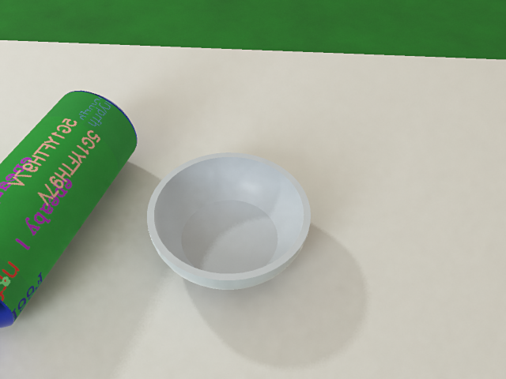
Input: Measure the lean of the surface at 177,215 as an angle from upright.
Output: about 42°
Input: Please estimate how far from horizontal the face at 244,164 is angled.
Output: about 83°
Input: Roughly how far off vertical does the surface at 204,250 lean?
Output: about 90°
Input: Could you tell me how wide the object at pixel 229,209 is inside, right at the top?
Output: about 8.0 centimeters
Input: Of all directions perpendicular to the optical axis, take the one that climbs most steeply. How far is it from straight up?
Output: about 49°
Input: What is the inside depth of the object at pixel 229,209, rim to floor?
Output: about 2.5 centimeters
